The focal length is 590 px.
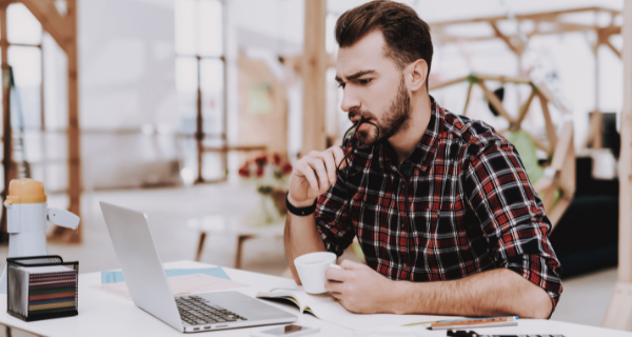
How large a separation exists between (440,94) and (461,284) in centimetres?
509

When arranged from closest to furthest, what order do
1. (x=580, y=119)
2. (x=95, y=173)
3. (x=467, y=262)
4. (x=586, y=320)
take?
(x=467, y=262) < (x=586, y=320) < (x=580, y=119) < (x=95, y=173)

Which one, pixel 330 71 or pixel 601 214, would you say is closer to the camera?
pixel 330 71

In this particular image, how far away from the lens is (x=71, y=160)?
196 inches

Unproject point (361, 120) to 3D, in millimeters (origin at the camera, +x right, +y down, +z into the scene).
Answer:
(103, -108, 1322)

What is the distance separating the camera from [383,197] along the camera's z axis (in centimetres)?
140

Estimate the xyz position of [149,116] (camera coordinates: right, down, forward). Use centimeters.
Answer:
(-266, -83, 934)

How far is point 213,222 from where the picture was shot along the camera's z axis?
3.90 m

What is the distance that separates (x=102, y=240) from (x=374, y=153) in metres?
4.15

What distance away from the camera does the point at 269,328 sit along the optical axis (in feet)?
3.05

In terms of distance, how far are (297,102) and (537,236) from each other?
9193 mm

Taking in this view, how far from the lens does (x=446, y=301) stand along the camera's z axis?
1.03m

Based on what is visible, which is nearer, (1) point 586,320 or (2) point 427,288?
(2) point 427,288

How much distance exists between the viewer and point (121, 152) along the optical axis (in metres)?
8.96

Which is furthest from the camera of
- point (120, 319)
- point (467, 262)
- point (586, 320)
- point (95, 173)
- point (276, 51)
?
point (276, 51)

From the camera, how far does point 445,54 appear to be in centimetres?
759

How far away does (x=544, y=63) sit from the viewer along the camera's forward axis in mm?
7066

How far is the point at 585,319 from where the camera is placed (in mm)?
2951

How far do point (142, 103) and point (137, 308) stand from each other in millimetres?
8623

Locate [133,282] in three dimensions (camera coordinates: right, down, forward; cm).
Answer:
(-32, 20, 103)

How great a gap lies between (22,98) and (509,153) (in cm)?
785

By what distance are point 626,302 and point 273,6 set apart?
901cm
